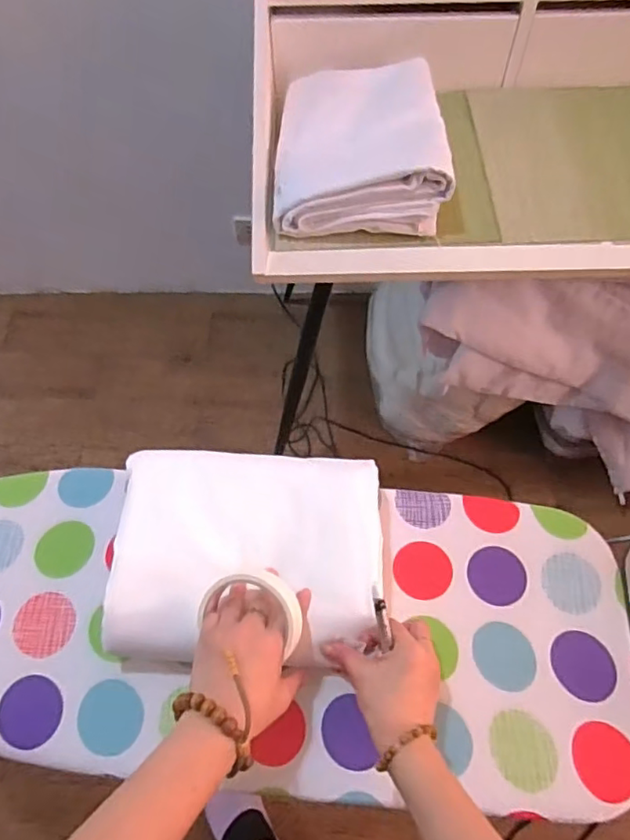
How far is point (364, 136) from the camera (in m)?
0.77
